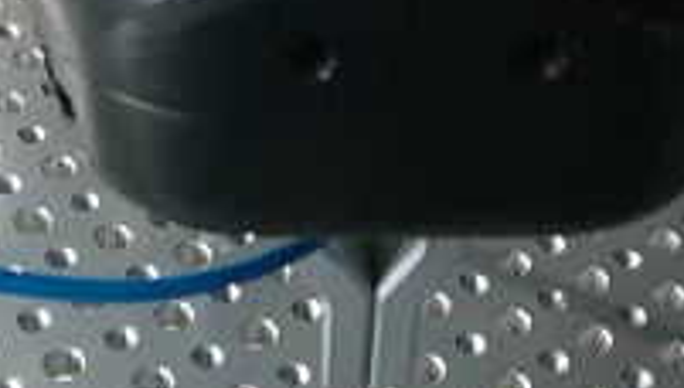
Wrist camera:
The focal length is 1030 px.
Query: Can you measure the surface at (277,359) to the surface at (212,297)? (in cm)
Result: 2.2
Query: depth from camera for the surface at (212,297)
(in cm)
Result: 23.7
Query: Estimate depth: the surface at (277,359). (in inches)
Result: 9.0
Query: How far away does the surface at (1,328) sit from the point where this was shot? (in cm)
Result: 22.1
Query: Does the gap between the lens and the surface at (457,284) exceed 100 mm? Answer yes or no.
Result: yes
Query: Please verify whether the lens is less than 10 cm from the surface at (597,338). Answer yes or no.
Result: no
